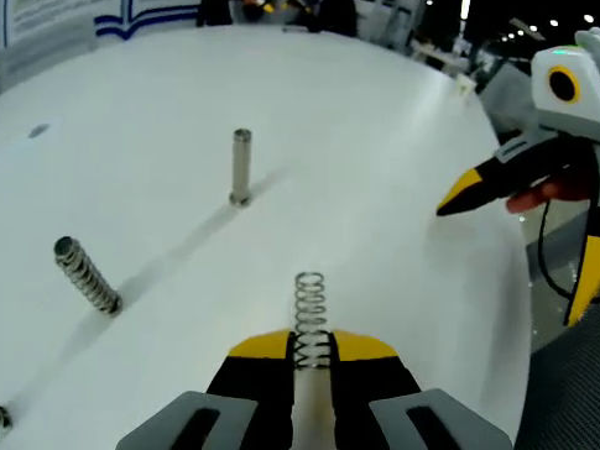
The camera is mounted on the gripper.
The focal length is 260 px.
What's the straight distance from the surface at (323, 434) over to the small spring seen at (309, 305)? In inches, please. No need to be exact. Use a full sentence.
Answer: The estimated distance from the small spring seen at (309, 305) to the surface at (323, 434) is 3 inches.
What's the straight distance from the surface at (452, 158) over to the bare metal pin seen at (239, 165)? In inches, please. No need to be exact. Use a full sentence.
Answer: The bare metal pin seen at (239, 165) lies at a distance from the surface at (452, 158) of about 12 inches.
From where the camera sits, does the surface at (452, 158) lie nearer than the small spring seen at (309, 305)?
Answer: no
